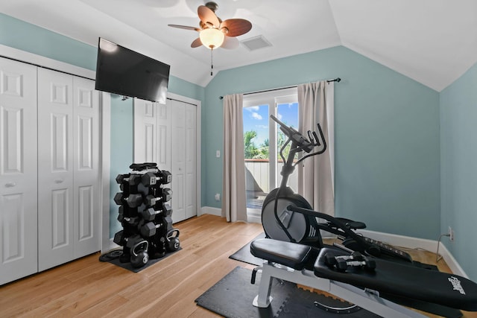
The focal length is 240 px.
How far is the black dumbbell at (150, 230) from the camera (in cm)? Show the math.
Opposite edges: (141, 234), (160, 224)
Real size ≈ 23.1 cm
Size in pixels = √((160 - 141)² + (234 - 224)²) = 21 px
Depth = focal length × real size / size in pixels = 240 × 23.1 / 21 = 264.0 cm
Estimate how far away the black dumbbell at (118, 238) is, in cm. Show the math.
Opposite edges: (121, 229), (120, 245)
Real size ≈ 17.1 cm
Size in pixels = √((121 - 120)² + (245 - 229)²) = 16 px
Depth = focal length × real size / size in pixels = 240 × 17.1 / 16 = 256.5 cm
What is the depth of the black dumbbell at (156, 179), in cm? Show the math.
Opposite edges: (141, 179), (171, 177)
Real size ≈ 33.4 cm
Size in pixels = √((171 - 141)² + (179 - 177)²) = 30 px
Depth = focal length × real size / size in pixels = 240 × 33.4 / 30 = 267.2 cm
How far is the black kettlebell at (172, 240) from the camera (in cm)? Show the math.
Opposite edges: (172, 229), (173, 252)
Real size ≈ 26.9 cm
Size in pixels = √((173 - 172)² + (252 - 229)²) = 23 px
Depth = focal length × real size / size in pixels = 240 × 26.9 / 23 = 280.7 cm
